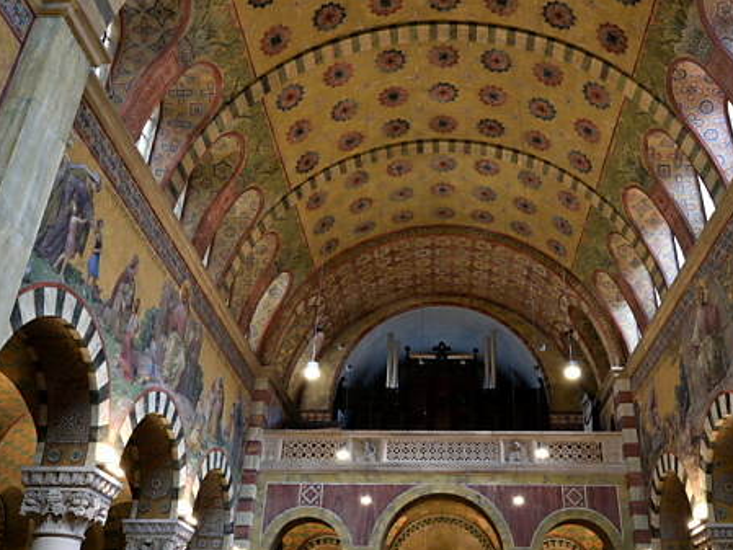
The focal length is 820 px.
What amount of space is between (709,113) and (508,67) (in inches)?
147

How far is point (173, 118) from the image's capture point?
12.4 meters

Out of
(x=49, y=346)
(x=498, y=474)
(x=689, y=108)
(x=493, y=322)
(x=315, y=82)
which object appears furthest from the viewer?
(x=493, y=322)

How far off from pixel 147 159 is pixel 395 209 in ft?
25.0

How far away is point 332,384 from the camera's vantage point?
21.5m

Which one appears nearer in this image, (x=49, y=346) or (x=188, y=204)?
(x=49, y=346)

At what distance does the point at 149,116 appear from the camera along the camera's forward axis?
38.1ft

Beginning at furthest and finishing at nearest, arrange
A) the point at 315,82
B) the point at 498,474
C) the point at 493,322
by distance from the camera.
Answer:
the point at 493,322
the point at 498,474
the point at 315,82

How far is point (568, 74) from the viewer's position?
13.3m

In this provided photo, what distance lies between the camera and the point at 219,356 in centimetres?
1553

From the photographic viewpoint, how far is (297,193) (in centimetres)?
1604

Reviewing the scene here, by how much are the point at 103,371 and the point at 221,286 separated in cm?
506

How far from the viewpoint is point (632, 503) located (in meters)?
16.3

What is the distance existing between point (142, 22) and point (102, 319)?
12.8 feet

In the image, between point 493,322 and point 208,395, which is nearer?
point 208,395

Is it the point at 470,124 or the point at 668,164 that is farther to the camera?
the point at 470,124

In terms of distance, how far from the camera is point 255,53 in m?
12.7

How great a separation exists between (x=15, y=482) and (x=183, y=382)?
4517mm

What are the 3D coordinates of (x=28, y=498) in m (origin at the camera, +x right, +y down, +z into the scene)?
(-3.84, 2.55, 9.95)

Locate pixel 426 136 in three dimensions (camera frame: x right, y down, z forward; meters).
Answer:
(1.25, -2.81, 16.37)

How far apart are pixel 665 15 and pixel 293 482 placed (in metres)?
11.8

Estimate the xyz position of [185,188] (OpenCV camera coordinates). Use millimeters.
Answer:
(-2886, -1422, 13568)

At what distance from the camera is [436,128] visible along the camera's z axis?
52.8ft
